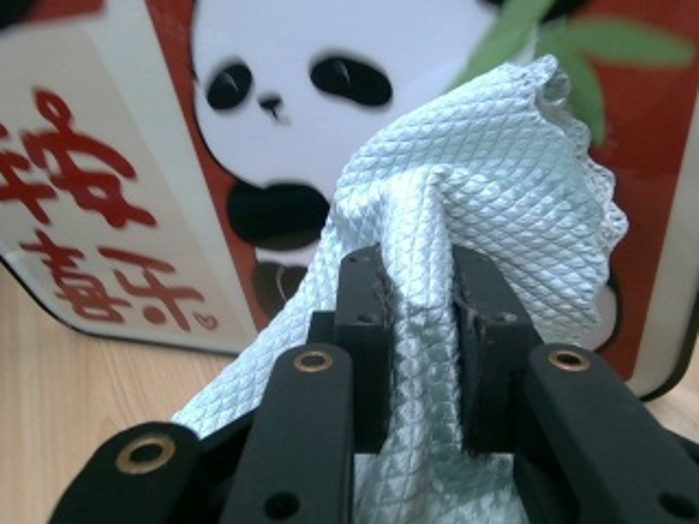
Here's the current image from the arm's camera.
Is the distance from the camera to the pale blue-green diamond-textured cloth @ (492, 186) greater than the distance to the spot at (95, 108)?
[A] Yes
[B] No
[B]

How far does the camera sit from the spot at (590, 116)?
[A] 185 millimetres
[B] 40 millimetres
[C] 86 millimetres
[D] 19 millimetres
[C]

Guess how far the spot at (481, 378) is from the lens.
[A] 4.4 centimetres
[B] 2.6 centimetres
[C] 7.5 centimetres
[C]

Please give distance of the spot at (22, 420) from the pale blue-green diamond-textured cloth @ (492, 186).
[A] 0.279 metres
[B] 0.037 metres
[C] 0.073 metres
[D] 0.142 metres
[A]

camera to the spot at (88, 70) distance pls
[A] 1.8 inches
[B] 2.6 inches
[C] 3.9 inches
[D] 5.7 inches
[D]

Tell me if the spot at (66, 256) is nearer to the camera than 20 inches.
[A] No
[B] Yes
[B]

